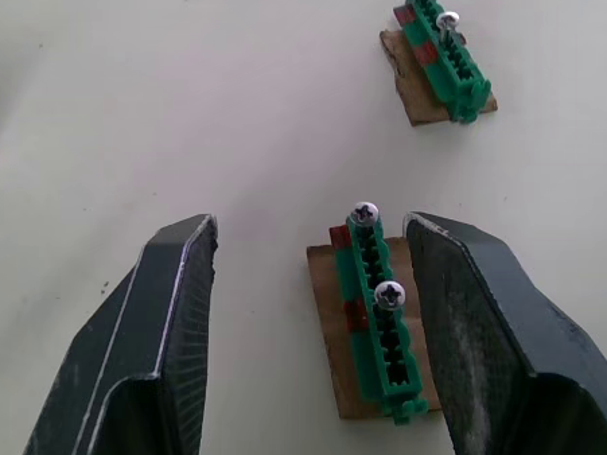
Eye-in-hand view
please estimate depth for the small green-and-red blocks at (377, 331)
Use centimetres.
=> 11.8 cm
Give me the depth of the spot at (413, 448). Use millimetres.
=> 114 mm
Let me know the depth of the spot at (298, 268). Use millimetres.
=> 134 mm
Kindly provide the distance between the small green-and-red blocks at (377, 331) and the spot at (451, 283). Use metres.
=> 0.040 m
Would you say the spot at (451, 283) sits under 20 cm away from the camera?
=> yes
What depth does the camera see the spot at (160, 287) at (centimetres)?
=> 7.2 cm
